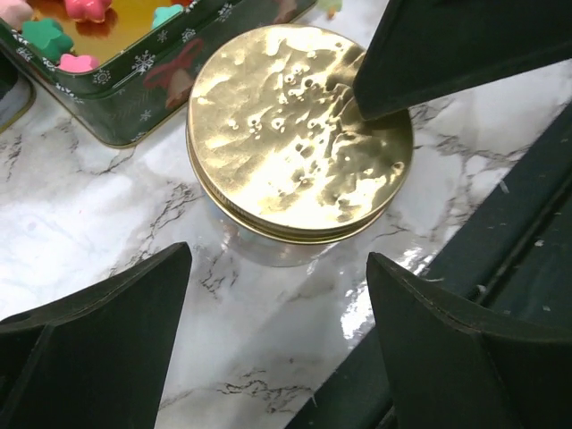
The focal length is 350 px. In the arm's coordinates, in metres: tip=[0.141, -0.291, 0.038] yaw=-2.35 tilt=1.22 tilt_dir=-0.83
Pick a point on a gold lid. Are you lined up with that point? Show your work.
Gold lid: at (284, 152)
Where the gripper would land, going straight down: (273, 262)
Gap right in the picture ≈ -0.002 m
Gap up in the picture ≈ 0.029 m
Picture right, in the arm's axes = (cos(yaw), sin(yaw)) = (cos(-2.35), sin(-2.35)) = (-0.703, -0.711)
Picture up, in the arm's axes = (-sin(yaw), cos(yaw)) = (0.711, -0.703)
Move = gap right × picture right + gap up × picture up = -0.002 × (-0.703, -0.711) + 0.029 × (0.711, -0.703) = (0.022, -0.019) m
New position = tip + move = (0.141, -0.291) + (0.022, -0.019) = (0.163, -0.310) m
Length of the move = √(0.022² + (-0.019)²) = 0.029 m
Lined up (within 0.02 m)? 0.029 ≥ 0.02, so no
